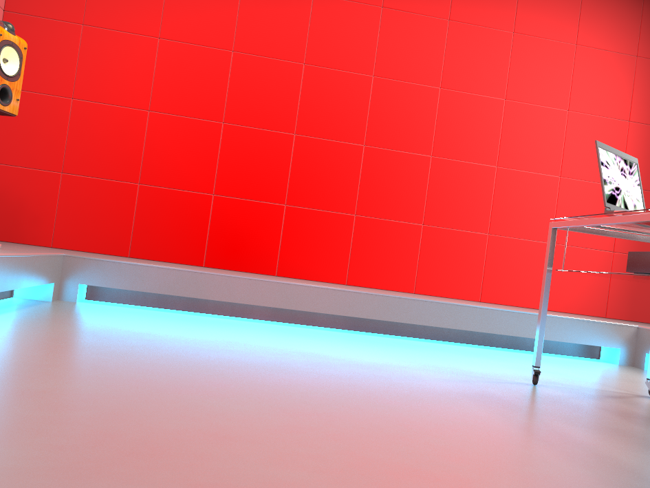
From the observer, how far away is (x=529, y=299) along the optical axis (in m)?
4.51

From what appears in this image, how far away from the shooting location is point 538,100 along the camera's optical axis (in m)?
4.54

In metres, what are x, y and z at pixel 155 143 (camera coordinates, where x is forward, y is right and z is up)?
(4.13, -1.15, 0.68)

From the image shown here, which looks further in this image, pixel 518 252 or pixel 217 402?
pixel 518 252

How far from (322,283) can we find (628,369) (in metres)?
1.88

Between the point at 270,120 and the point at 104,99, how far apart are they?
1117 mm

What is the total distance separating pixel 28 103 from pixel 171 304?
5.65 feet

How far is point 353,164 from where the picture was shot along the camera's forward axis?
4326 millimetres

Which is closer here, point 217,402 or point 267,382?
point 217,402

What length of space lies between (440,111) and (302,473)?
3.70 meters

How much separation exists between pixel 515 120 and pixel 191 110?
2340 mm

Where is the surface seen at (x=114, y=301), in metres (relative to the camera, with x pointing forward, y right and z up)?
(3.50, -1.21, -0.33)

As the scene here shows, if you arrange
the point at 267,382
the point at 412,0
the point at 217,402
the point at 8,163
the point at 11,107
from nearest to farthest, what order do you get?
1. the point at 217,402
2. the point at 267,382
3. the point at 11,107
4. the point at 8,163
5. the point at 412,0

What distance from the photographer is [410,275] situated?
14.4ft

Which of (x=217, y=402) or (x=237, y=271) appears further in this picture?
(x=237, y=271)

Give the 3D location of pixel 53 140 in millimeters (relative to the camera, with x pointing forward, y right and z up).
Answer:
(4031, -1794, 683)

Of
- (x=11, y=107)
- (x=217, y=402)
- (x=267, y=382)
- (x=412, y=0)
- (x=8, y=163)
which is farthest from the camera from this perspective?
(x=412, y=0)

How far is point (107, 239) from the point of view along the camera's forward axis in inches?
160

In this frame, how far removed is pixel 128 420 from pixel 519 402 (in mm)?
1351

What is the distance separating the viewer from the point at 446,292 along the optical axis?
14.5 ft

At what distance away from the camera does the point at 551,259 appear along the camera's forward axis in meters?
2.53

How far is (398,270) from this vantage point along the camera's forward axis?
172 inches

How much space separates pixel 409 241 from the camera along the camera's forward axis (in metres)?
4.38
